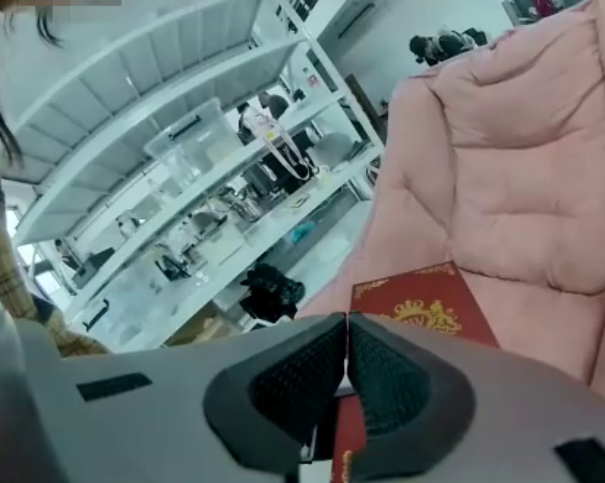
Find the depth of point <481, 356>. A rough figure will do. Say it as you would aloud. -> Sixty millimetres.
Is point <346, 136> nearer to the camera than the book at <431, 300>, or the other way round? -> The book at <431, 300>.
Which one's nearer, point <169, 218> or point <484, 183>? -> Point <484, 183>.
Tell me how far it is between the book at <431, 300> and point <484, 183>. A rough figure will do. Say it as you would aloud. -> Three hundred millimetres.
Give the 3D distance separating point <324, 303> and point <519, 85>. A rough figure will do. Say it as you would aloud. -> Five hundred sixty-six millimetres.
